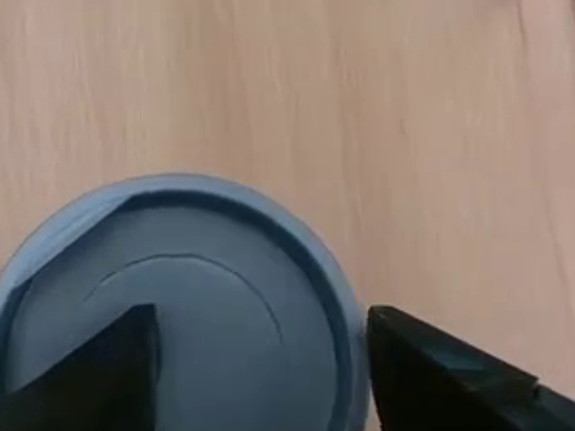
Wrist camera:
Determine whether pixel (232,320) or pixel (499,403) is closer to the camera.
pixel (499,403)

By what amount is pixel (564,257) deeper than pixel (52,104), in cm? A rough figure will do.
7 centimetres

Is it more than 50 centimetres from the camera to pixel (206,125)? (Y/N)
N

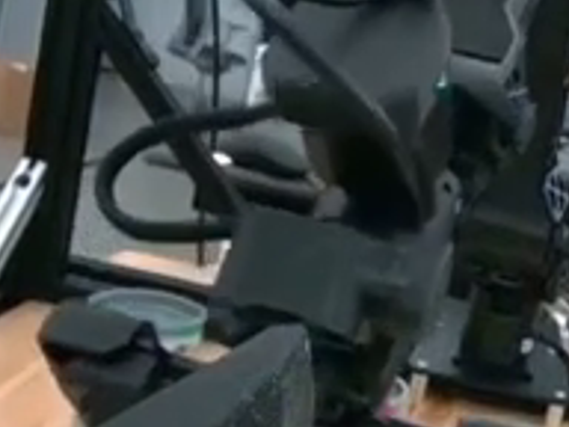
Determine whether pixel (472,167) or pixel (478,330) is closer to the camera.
pixel (472,167)

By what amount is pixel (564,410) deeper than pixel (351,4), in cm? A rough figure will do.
38 centimetres

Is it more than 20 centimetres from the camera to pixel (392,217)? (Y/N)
Y

